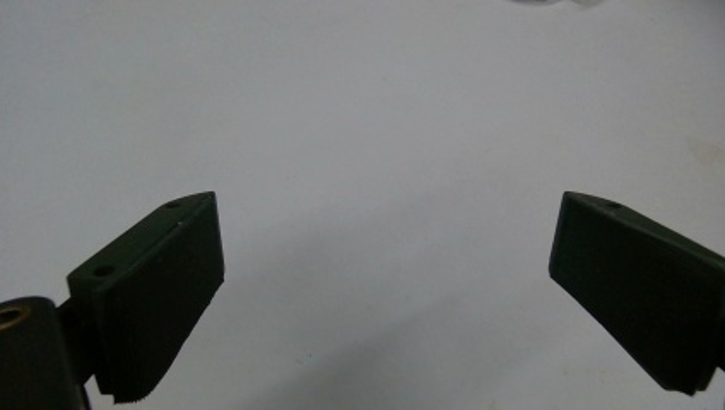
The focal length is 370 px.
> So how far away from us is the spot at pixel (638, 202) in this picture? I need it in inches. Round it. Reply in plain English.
The spot at pixel (638, 202) appears at a camera distance of 8 in.
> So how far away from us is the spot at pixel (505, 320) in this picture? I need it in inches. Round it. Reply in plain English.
The spot at pixel (505, 320) appears at a camera distance of 7 in.
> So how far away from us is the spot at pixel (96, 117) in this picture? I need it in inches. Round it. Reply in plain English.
The spot at pixel (96, 117) appears at a camera distance of 9 in.
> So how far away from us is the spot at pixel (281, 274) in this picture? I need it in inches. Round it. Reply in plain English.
The spot at pixel (281, 274) appears at a camera distance of 7 in.
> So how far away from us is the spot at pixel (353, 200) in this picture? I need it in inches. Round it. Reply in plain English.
The spot at pixel (353, 200) appears at a camera distance of 8 in.
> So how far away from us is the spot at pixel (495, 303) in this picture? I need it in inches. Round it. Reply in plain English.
The spot at pixel (495, 303) appears at a camera distance of 7 in.
